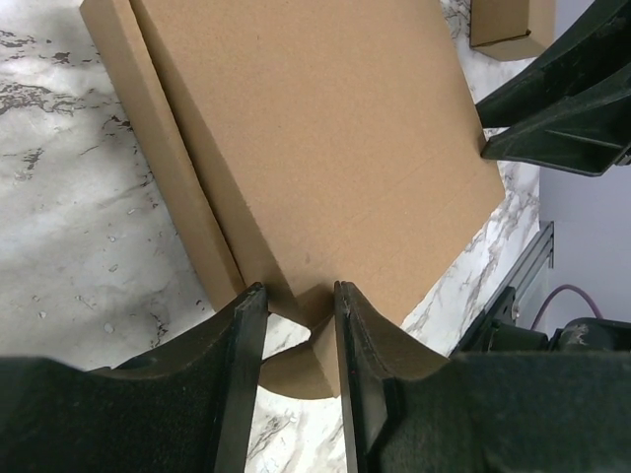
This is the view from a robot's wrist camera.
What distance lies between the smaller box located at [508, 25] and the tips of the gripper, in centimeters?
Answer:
approx 33.3 cm
